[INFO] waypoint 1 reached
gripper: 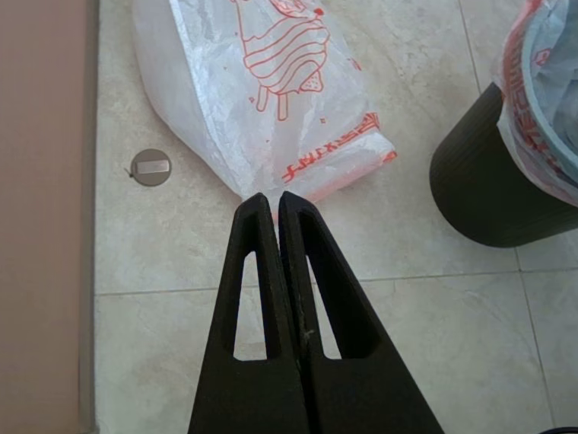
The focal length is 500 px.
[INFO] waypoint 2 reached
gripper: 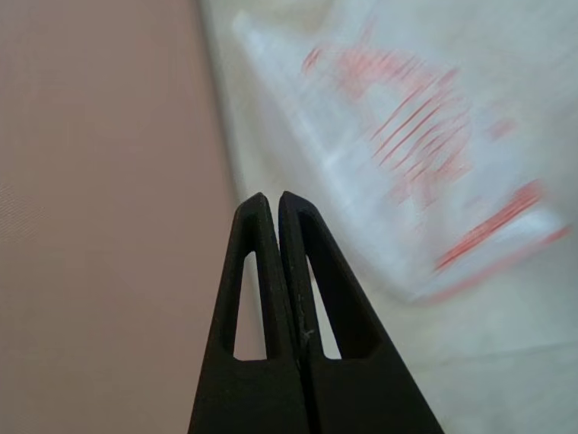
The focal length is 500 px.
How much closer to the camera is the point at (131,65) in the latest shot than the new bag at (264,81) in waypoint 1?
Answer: 18.6 cm
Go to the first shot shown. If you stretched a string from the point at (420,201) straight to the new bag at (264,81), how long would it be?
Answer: 29.4 cm
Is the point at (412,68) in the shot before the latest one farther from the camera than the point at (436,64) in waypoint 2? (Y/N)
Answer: Y
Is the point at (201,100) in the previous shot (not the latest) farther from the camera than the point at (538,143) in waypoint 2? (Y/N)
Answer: N
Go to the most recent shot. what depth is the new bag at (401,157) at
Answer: 69.6 cm
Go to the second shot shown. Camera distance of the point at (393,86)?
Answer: 70.8 cm
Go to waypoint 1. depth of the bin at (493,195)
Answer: 62.5 cm
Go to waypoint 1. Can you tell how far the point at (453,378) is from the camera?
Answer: 68.8 cm
